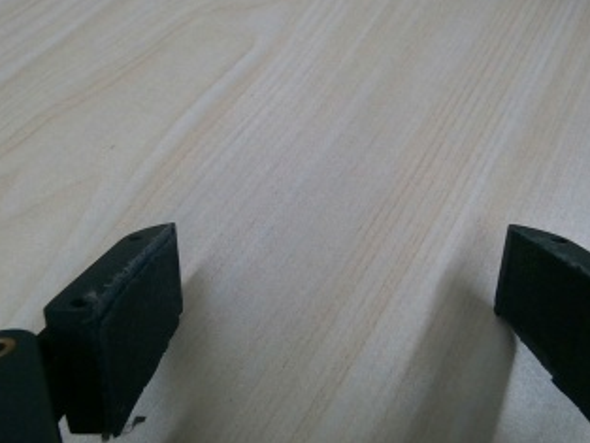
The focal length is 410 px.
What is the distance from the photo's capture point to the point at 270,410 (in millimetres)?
92

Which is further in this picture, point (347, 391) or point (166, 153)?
point (166, 153)

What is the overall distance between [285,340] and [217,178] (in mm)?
50

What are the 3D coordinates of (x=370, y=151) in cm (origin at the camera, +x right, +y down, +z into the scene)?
(2.3, -2.1, 12.4)

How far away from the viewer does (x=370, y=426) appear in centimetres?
9.0

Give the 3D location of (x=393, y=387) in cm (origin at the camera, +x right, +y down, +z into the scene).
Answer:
(2.3, 3.8, 9.4)

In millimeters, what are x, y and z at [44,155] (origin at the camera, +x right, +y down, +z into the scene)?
(-76, -20, 124)

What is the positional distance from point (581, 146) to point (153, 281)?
0.130m

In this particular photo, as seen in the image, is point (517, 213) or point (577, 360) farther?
point (517, 213)

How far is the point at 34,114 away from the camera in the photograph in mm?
131

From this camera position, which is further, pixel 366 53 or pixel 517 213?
pixel 366 53

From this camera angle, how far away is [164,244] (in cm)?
8.2

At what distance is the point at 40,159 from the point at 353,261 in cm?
9.8

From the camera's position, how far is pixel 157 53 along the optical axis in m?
0.143

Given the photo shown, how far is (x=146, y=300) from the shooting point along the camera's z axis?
73 mm

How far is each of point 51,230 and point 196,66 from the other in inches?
2.77

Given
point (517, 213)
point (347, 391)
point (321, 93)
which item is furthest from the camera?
point (321, 93)

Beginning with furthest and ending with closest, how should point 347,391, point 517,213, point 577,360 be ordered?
point 517,213 → point 347,391 → point 577,360

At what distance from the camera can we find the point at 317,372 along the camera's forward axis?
0.095 m

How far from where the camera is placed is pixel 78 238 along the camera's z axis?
0.111 metres

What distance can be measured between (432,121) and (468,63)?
0.102 ft

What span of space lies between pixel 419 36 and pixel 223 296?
0.115m

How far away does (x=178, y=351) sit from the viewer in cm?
9.8
